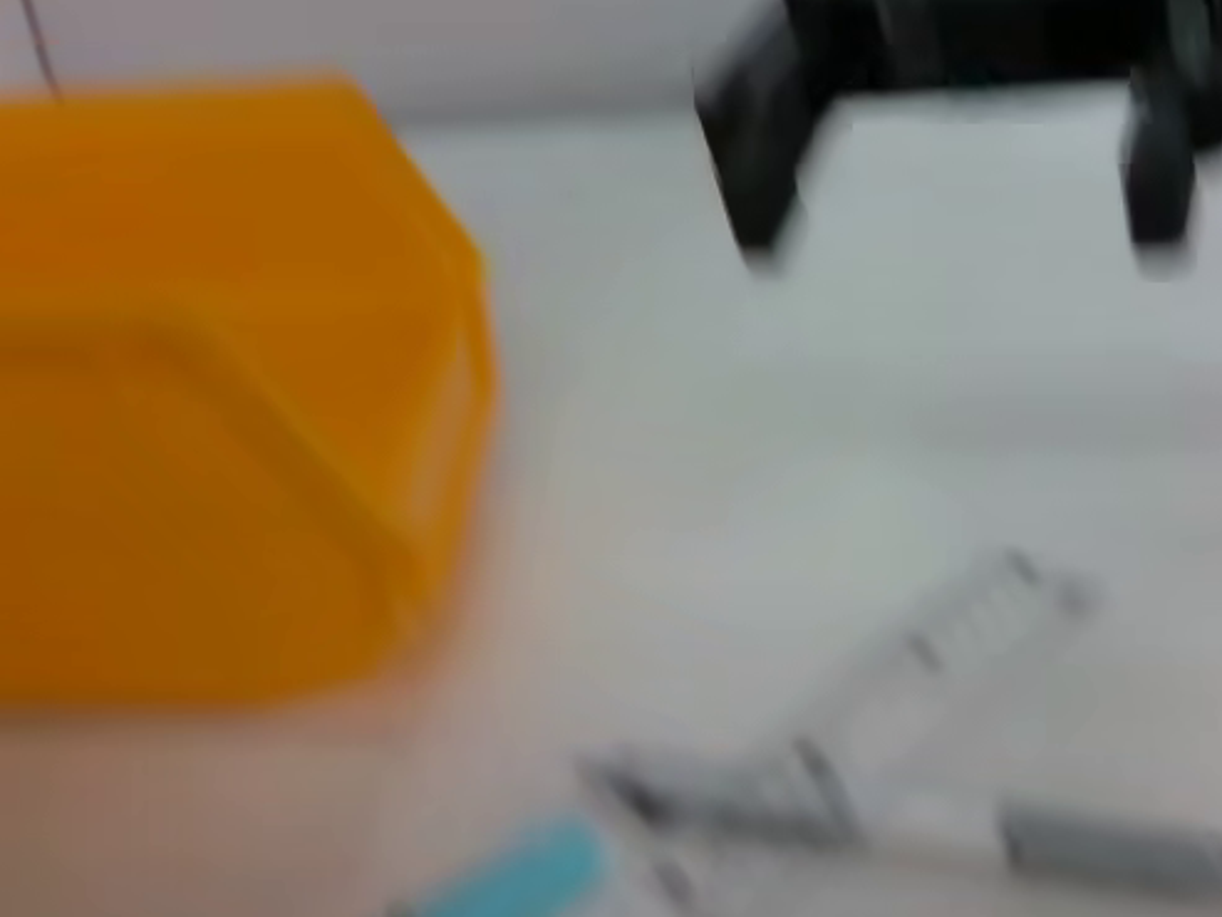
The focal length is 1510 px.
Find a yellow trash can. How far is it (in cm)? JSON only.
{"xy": [117, 397], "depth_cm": 33.5}
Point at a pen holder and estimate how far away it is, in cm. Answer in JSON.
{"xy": [65, 521], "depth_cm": 35.8}
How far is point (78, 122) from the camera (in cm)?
44.4
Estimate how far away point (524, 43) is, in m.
0.756
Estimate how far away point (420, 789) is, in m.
0.351
